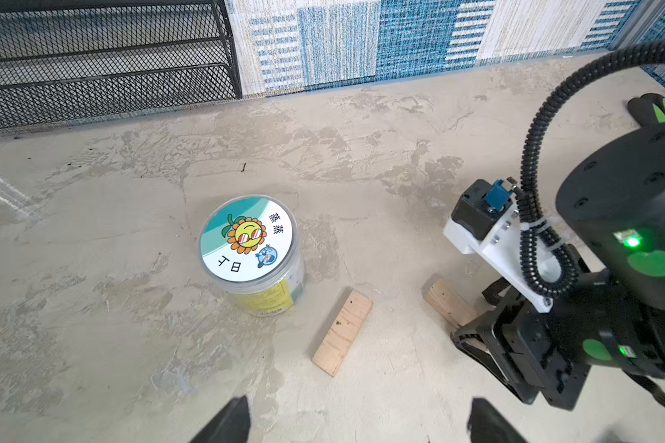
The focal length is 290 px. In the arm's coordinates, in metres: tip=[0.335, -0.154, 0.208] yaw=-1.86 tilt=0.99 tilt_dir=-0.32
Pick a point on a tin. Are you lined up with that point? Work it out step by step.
Tin: at (248, 240)
Going straight down, the gripper lands at: (347, 395)
Error right in the picture ≈ -0.084 m
Error up in the picture ≈ 0.107 m
Picture right, in the arm's axes = (cos(yaw), sin(yaw)) = (cos(-1.86), sin(-1.86)) = (-0.285, -0.958)
Picture up, in the arm's axes = (-sin(yaw), cos(yaw)) = (0.958, -0.285)
Move = error right × picture right + error up × picture up = -0.084 × (-0.285, -0.958) + 0.107 × (0.958, -0.285) = (0.126, 0.050) m
Target = tip + move = (0.335, -0.154) + (0.126, 0.050) = (0.461, -0.104) m
Distance to move = √(0.126² + 0.050²) = 0.136 m
Lined up (within 0.02 m)? 0.136 ≥ 0.02, so no
